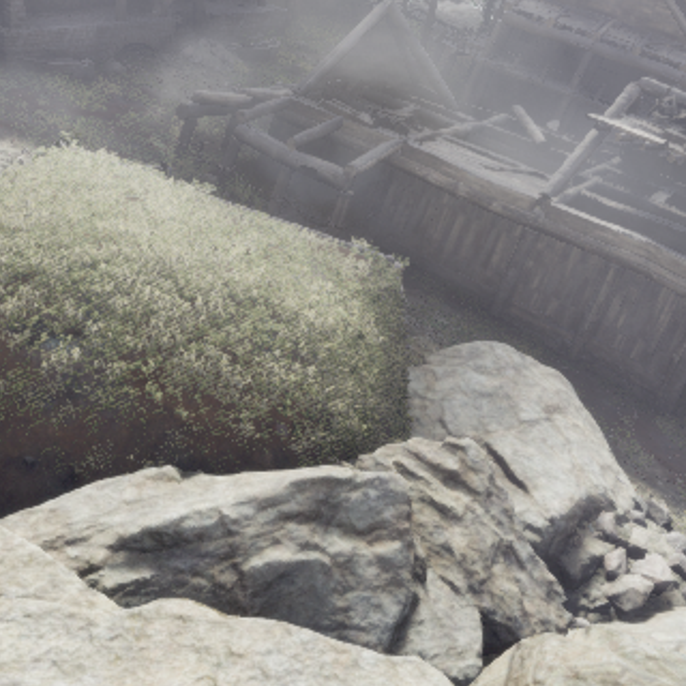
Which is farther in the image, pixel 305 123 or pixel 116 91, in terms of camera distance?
pixel 116 91

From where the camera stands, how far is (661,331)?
1839cm

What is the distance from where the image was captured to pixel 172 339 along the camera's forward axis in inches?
422

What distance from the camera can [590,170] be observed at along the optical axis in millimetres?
23343

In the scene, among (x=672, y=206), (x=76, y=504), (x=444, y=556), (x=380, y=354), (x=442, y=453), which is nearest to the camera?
(x=76, y=504)

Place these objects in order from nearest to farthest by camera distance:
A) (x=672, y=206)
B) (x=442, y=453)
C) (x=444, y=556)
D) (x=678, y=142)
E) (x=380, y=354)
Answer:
(x=444, y=556) < (x=442, y=453) < (x=380, y=354) < (x=678, y=142) < (x=672, y=206)

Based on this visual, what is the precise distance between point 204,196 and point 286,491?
25.3 feet

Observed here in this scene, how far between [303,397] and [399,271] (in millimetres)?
5222

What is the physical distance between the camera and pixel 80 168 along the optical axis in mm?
13878

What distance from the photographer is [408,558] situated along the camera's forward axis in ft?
32.8

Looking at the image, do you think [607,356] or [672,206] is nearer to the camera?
[607,356]

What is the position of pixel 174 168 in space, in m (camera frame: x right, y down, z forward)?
(-5.77, -5.98, 22.62)

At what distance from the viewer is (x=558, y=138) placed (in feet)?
88.8

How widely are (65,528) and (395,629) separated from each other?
4517mm

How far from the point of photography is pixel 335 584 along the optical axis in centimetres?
920

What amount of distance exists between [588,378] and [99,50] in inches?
871

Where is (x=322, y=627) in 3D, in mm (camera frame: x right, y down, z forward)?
(-299, 3596, 8974)

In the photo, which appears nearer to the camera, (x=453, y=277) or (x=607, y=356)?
(x=607, y=356)

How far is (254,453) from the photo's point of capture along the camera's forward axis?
1030cm

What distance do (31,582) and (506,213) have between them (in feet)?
52.1

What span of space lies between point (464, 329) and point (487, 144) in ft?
32.3

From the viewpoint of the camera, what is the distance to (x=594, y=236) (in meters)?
18.7

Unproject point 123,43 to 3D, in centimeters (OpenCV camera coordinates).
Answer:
(-923, -1255, 2732)
